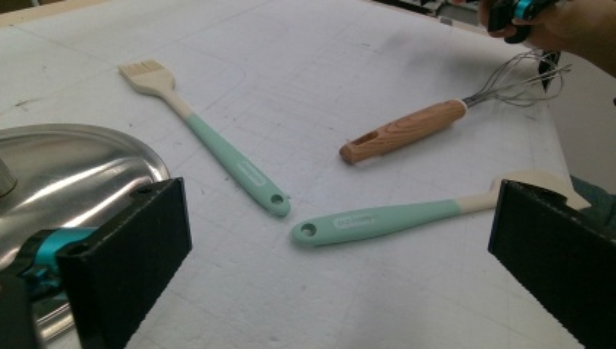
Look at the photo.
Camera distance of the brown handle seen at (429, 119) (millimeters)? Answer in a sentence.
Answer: The brown handle seen at (429, 119) lies at roughly 243 millimeters from the camera.
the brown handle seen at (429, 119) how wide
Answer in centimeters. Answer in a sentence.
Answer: To fit around the brown handle seen at (429, 119), the fingers should spread 1.8 centimeters.
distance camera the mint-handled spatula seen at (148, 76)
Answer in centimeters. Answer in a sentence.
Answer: The mint-handled spatula seen at (148, 76) is at a depth of 25.7 centimeters.
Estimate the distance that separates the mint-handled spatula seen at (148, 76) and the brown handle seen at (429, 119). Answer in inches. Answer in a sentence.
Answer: The mint-handled spatula seen at (148, 76) and the brown handle seen at (429, 119) sit about 9.0 inches from each other.
